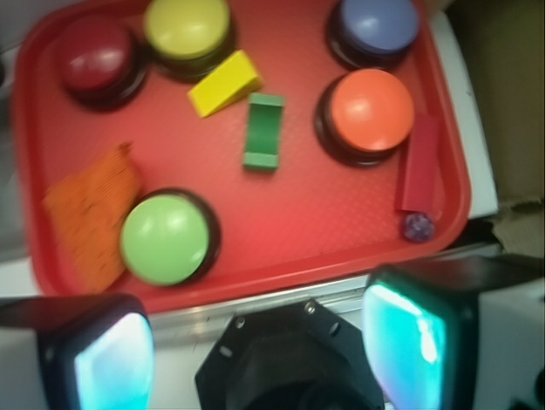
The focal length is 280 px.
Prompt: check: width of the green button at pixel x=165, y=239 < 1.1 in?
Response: nope

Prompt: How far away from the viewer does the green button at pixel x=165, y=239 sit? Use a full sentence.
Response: The green button at pixel x=165, y=239 sits 22.0 cm from the camera.

